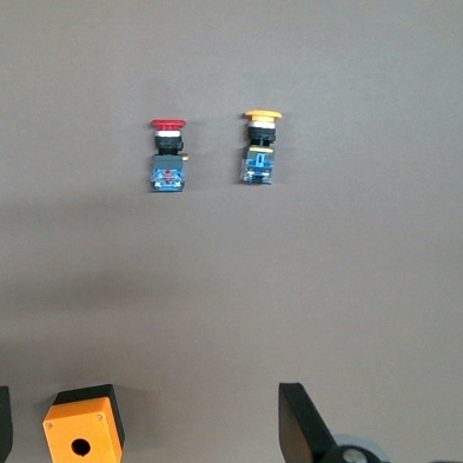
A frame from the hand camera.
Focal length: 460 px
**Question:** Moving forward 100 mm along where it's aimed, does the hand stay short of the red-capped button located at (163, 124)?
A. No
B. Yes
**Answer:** B

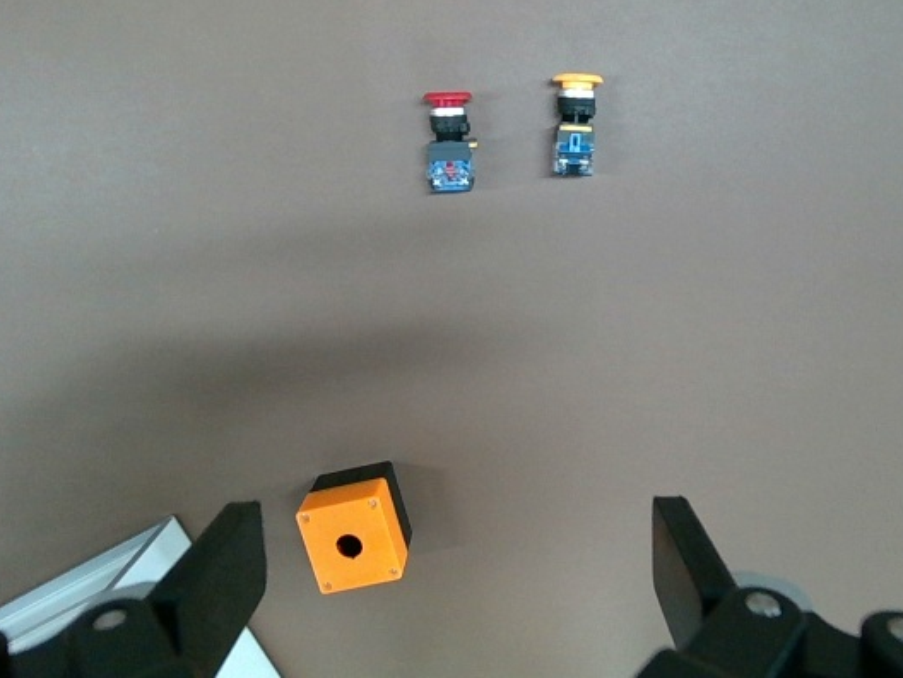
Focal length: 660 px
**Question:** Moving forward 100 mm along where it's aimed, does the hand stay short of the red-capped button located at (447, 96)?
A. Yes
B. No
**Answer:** A

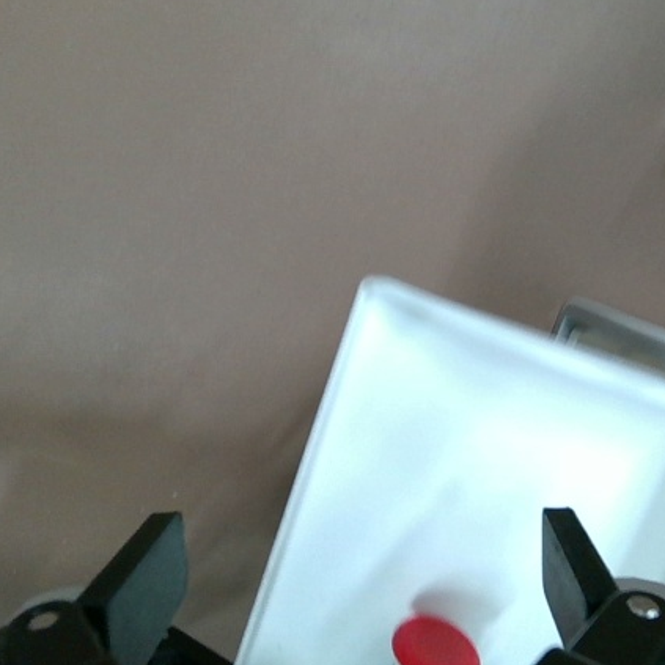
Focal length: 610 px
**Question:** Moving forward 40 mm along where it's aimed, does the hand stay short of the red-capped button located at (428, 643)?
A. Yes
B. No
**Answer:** A

